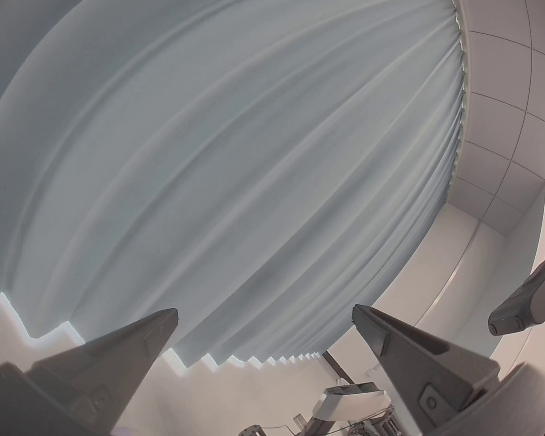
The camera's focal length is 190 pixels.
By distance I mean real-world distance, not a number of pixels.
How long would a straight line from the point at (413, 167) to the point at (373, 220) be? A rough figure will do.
approximately 40 centimeters
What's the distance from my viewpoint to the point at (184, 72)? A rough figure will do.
approximately 23 centimeters
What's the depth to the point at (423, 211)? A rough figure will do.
approximately 144 centimeters
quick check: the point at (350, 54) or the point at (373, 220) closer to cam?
the point at (350, 54)
